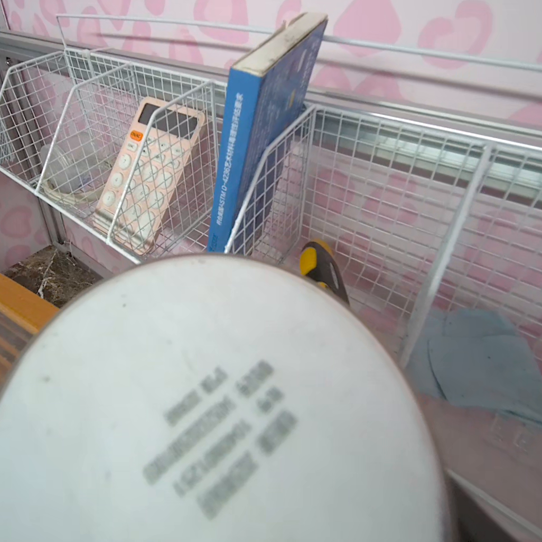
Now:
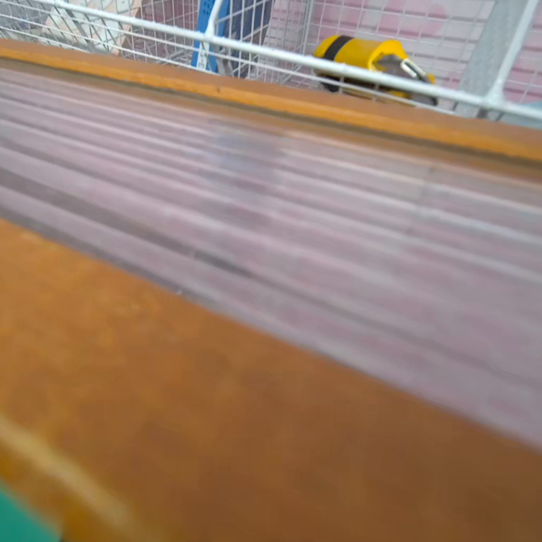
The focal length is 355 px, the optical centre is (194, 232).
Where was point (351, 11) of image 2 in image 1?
[338, 191]
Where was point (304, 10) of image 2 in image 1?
[301, 179]
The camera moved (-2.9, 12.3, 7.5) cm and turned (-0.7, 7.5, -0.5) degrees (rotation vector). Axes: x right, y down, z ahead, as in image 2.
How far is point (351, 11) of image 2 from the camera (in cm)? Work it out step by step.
Match in image 1: (338, 191)
Lens distortion: small, but non-square pixels can throw off triangulation
Depth: about 27.8 cm
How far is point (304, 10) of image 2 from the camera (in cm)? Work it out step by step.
Match in image 1: (301, 179)
Lens distortion: small, but non-square pixels can throw off triangulation
Depth: about 28.8 cm
